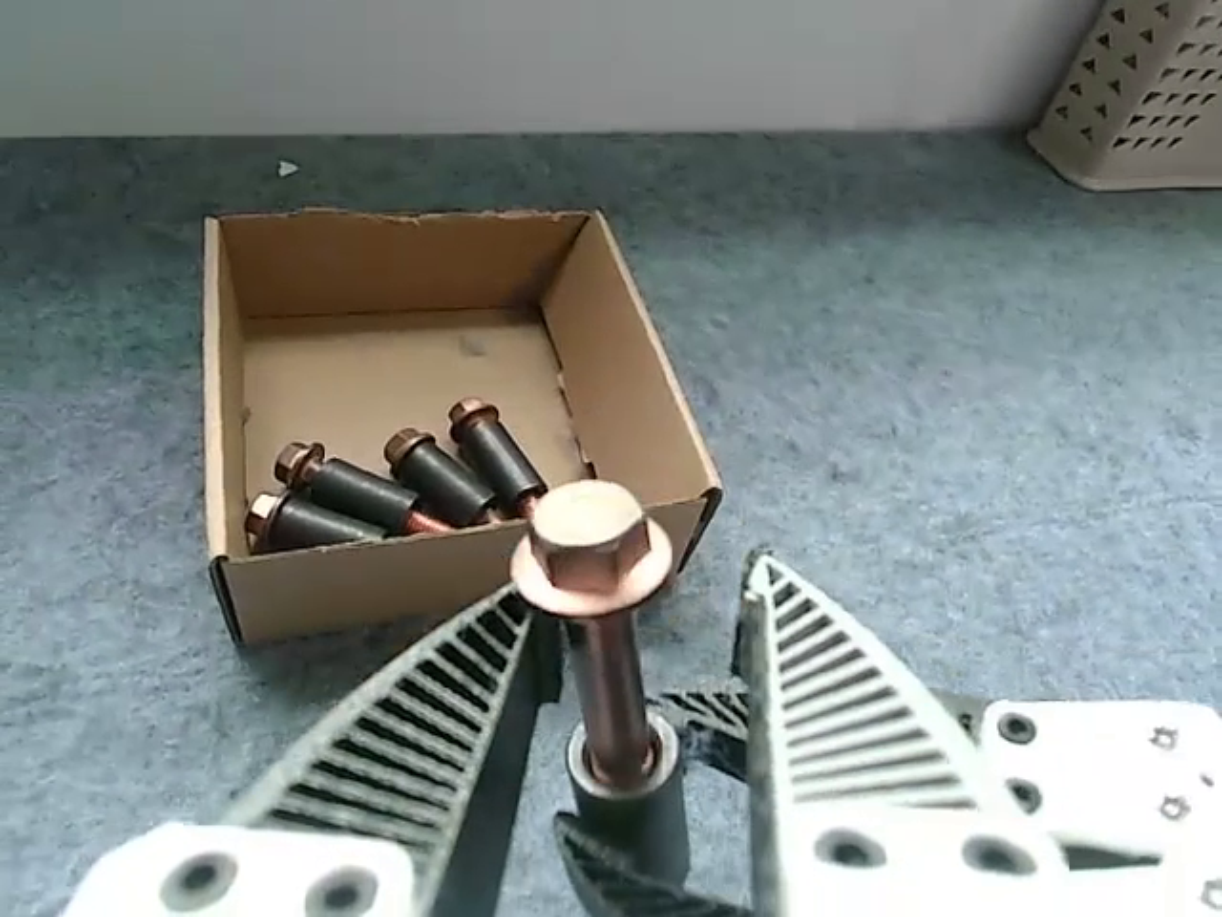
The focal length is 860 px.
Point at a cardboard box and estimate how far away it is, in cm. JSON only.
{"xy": [354, 323], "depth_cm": 36.3}
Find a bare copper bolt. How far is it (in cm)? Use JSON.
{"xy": [592, 558], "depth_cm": 10.8}
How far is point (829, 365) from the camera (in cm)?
40.7
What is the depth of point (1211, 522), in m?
0.388
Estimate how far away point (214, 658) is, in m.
0.265
